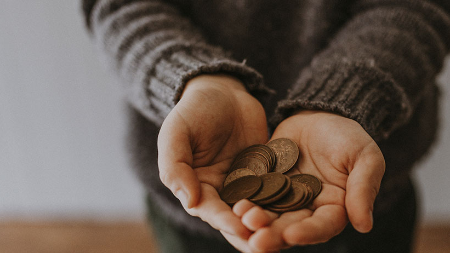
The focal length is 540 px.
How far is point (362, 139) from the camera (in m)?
0.32
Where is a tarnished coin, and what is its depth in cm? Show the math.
Pixel: (240, 189)
Endpoints: (220, 197), (261, 179)
Span in the image = sqrt((261 - 220)^2 + (197 - 179)^2) = 45 px
Physical span ≈ 2.7 cm
Depth = focal length * physical span / span in the image = 540 * 2.7 / 45 = 32.4 cm
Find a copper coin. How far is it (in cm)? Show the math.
Pixel: (298, 203)
Endpoints: (273, 211), (312, 191)
Span in the image = sqrt((312 - 273)^2 + (211 - 191)^2) = 44 px
Physical span ≈ 2.5 cm
Depth = focal length * physical span / span in the image = 540 * 2.5 / 44 = 30.7 cm
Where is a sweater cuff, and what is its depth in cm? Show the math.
Pixel: (348, 95)
Endpoints: (292, 87), (409, 104)
Span in the image = sqrt((409 - 292)^2 + (104 - 87)^2) = 118 px
Physical span ≈ 8.2 cm
Depth = focal length * physical span / span in the image = 540 * 8.2 / 118 = 37.5 cm
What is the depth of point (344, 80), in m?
0.38
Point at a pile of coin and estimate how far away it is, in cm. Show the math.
Pixel: (269, 178)
Endpoints: (229, 173), (320, 183)
Span in the image = sqrt((320 - 229)^2 + (183 - 173)^2) = 92 px
Physical span ≈ 5.7 cm
Depth = focal length * physical span / span in the image = 540 * 5.7 / 92 = 33.5 cm
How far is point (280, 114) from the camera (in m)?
0.36
